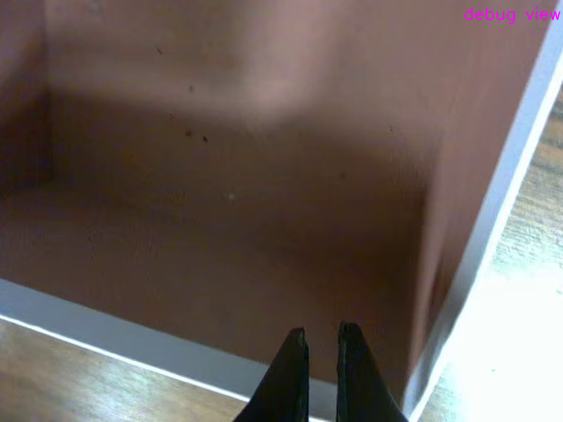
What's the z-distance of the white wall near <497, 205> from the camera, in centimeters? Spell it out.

Seven centimetres.

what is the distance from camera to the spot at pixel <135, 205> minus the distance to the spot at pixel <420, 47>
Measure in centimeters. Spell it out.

Six centimetres.

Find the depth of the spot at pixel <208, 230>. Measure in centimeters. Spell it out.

Nineteen centimetres.

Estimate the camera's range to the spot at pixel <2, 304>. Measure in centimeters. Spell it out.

Twelve centimetres.

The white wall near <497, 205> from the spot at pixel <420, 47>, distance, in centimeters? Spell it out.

Nine centimetres.

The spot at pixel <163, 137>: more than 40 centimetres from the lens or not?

No.

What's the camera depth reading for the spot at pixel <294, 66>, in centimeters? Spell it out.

Sixteen centimetres.

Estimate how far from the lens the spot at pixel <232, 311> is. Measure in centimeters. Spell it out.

Fourteen centimetres.

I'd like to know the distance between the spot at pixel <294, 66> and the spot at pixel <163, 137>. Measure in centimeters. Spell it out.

Seven centimetres.

